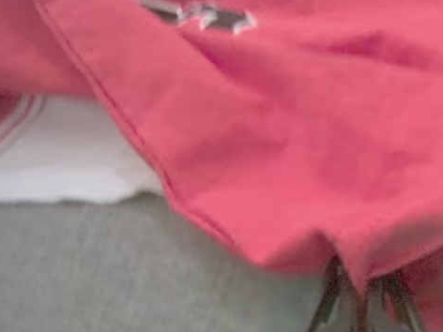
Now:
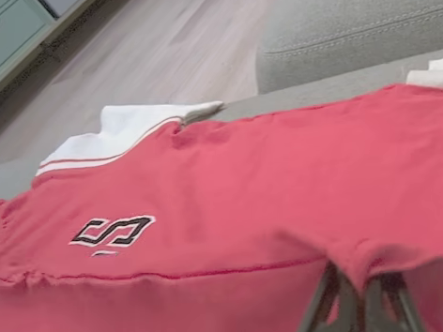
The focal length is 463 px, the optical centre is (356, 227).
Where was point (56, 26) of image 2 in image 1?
out of view
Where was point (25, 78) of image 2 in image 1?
out of view
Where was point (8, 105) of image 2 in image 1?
out of view
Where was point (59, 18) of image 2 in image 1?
out of view
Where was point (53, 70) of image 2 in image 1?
out of view
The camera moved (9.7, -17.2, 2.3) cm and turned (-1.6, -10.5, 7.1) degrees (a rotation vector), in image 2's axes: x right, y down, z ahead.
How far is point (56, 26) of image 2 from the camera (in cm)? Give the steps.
In image 1: out of view, so can't triangulate
Depth ~ 204.7 cm
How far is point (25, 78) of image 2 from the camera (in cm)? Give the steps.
In image 1: out of view, so can't triangulate
Depth ~ 219.8 cm
